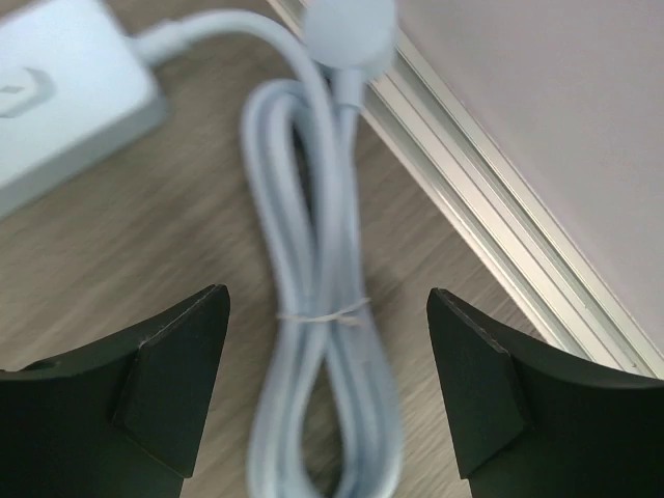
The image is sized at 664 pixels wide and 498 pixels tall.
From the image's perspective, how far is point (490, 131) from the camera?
0.183 metres

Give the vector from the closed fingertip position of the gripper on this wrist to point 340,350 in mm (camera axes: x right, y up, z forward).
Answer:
(5, -20, 2)

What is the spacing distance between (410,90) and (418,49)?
0.020m

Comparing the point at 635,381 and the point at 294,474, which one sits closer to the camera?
the point at 635,381

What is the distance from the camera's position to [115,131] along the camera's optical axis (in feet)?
0.465

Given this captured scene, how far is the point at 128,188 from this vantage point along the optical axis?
0.161 meters

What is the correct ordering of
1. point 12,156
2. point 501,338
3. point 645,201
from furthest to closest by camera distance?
point 645,201, point 12,156, point 501,338

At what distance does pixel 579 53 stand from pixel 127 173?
170mm

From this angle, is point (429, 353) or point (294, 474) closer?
point (294, 474)

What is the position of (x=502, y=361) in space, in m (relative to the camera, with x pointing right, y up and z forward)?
(0.035, -0.023, 0.083)

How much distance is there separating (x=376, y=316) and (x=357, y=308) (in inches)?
1.05

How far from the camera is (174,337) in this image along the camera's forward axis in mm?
102

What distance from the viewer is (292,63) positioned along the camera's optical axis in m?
0.148

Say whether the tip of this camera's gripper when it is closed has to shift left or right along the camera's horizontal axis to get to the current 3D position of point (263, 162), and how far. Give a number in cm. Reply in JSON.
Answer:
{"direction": "left", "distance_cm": 2.3}

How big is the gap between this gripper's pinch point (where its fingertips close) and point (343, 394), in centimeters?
3.8

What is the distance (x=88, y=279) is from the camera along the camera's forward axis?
0.520ft

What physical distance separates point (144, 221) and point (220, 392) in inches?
2.98

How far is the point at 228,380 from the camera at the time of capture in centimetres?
16.6

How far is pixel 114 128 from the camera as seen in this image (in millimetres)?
139

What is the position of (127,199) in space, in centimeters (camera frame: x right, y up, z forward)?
(-8.2, 1.9, 16.1)

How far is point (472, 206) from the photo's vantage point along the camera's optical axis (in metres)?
0.182

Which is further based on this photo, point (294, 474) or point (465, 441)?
point (294, 474)

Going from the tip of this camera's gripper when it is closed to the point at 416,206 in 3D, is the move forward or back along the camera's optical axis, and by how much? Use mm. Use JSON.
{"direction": "forward", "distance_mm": 29}

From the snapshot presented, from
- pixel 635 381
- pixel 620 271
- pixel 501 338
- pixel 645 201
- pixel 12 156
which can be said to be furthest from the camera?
pixel 620 271

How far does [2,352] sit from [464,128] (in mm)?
209

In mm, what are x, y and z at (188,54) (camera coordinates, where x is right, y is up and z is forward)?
(-59, 79, 165)

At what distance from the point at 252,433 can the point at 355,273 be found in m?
0.079
